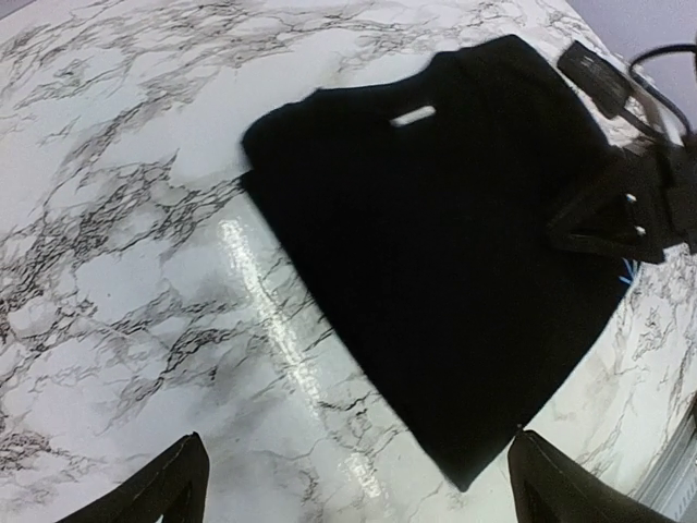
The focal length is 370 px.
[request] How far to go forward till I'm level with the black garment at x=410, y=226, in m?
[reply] 0.158 m
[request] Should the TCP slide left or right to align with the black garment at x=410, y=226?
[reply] Right
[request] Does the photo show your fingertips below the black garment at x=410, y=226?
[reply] Yes
